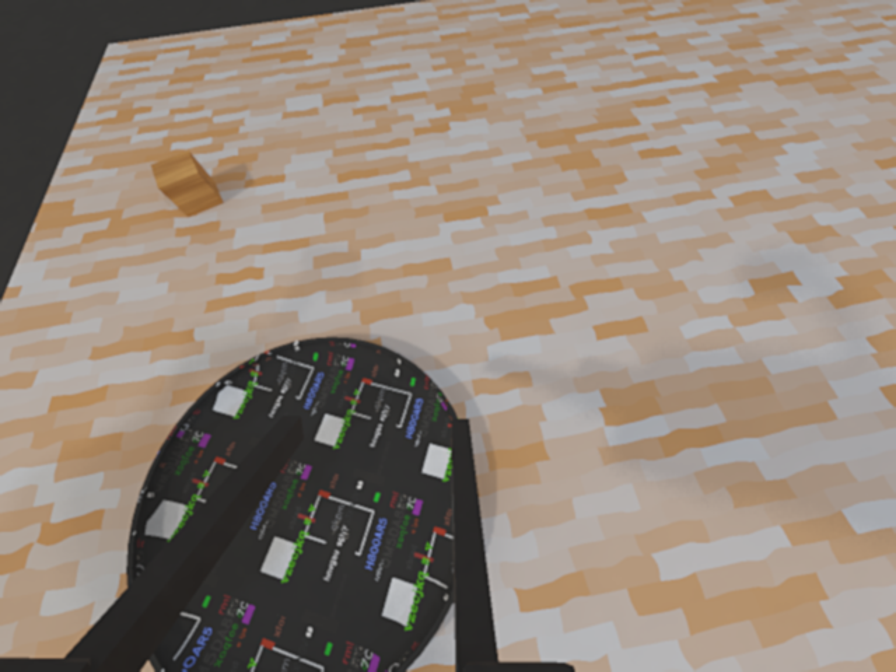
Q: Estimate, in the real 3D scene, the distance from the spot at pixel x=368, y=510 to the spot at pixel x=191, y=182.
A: 0.288 metres
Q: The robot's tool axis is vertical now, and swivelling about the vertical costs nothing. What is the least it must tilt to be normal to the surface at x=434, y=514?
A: 0 deg
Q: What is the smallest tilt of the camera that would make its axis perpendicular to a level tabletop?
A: 23 deg
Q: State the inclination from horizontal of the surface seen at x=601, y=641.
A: 0 deg
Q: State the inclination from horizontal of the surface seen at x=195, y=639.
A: 23 deg
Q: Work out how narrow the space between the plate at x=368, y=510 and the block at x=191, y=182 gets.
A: 0.167 metres
